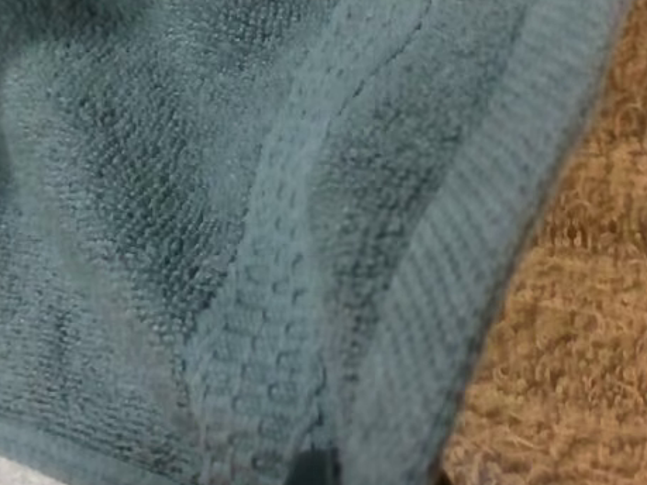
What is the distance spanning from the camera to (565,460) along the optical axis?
0.193m

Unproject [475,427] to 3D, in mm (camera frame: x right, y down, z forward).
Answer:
(35, 43, 198)

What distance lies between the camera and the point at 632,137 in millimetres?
190

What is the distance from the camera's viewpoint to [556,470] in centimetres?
19.4

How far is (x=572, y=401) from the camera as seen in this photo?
7.59 inches

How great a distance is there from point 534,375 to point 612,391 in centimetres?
1.7

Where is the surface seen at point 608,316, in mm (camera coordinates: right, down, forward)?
(63, 16, 191)

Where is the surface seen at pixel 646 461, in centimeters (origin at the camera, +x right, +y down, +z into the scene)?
(7.1, 4.8, 18.9)

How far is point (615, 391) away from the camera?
191mm

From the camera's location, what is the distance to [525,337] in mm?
195

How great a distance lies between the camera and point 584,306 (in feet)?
0.631

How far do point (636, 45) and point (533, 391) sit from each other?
0.259 ft

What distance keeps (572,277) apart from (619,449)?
39 millimetres

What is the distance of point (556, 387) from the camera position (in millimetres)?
194

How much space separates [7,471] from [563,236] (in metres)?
0.151

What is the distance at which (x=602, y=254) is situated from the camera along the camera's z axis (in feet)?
0.628
